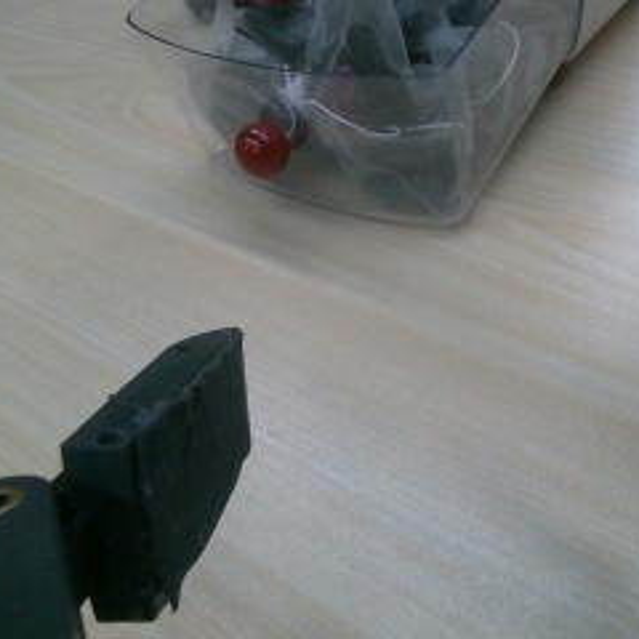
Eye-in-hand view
Q1. Width of the red ball seen at (259,139) please.
A1. Approx. 0.6 inches

Q2. What depth does the camera see the red ball seen at (259,139) at?
A2. Approx. 7.1 inches

